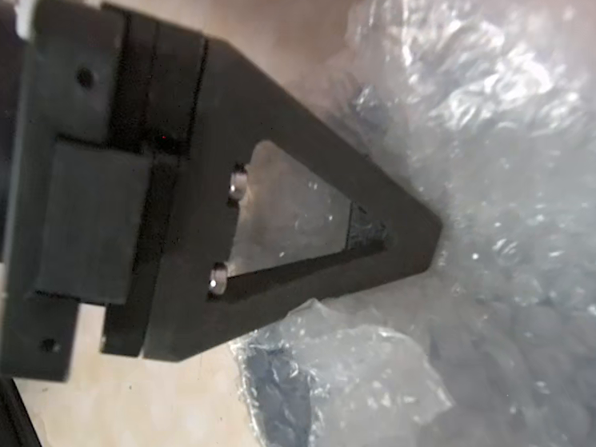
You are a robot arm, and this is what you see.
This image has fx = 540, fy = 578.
Estimate, in the real 3D scene, the distance from the spot at 444,320 to the spot at 126,253.
[1] 3.0 in [2] 6.2 in [3] 12.8 in
1
Is the gap between the camera and the spot at 574,310 smaller than 2 in?
[1] No [2] Yes
1
How far does the spot at 444,320 lie from the point of view of this shot?
[1] 2.4 in [2] 11.1 in [3] 24.1 in [4] 5.1 in
4
Using depth, how far is the spot at 587,171 from the spot at 550,212?
0.4 in
How far does the camera sit from the spot at 480,117?
[1] 10.3 in [2] 20.9 in [3] 5.0 in
3
So how far away from us is the spot at 205,276 in this picture?
[1] 1.9 in [2] 3.0 in [3] 1.2 in [4] 4.8 in
4
